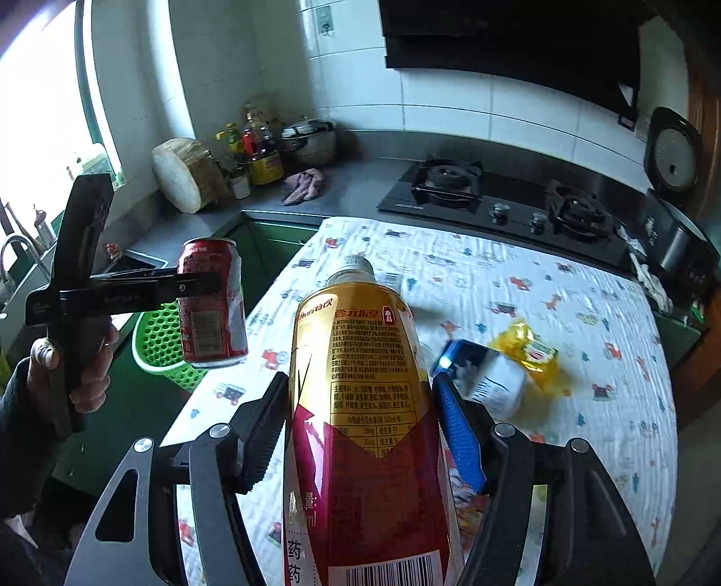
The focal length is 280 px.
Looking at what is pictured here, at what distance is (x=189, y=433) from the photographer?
304 mm

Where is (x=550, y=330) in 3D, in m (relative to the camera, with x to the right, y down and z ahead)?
(0.298, 0.036, 0.358)

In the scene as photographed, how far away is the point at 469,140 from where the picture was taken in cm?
80.5

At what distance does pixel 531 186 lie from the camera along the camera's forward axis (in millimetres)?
753

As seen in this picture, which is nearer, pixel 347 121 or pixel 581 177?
pixel 581 177

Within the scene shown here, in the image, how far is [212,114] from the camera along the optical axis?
761 millimetres

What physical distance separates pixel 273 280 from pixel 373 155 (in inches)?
24.87

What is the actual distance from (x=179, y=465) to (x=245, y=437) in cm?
2.5

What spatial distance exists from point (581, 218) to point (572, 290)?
35.2 cm

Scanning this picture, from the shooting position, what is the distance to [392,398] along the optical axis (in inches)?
3.68

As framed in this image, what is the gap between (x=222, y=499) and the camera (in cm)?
4.8

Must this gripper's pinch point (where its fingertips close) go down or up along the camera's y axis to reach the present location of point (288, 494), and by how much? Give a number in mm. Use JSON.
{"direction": "down", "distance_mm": 28}

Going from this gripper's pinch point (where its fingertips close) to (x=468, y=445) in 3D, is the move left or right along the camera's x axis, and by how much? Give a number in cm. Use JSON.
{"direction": "right", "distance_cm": 3.3}

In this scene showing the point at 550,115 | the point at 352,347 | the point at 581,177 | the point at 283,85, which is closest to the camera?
the point at 352,347

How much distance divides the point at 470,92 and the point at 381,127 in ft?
1.239

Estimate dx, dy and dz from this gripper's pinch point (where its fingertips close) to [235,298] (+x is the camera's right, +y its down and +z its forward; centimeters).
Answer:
(-10.8, -4.4, 9.4)

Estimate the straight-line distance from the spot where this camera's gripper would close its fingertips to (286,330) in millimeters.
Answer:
309

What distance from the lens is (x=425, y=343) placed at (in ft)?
1.231

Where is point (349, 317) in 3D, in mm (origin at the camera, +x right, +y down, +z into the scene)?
(-4, 4, 112)

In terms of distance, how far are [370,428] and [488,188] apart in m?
0.863

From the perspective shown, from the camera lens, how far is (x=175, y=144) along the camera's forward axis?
2.123 ft

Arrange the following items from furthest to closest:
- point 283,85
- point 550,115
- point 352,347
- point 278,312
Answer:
point 283,85 > point 550,115 > point 278,312 > point 352,347

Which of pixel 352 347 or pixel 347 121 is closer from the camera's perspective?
pixel 352 347

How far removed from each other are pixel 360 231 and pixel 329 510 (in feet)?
1.857

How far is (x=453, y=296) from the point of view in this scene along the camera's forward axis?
1.406ft

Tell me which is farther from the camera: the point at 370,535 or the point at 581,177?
the point at 581,177

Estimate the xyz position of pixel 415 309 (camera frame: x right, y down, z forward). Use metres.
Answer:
(0.086, 0.004, 0.419)
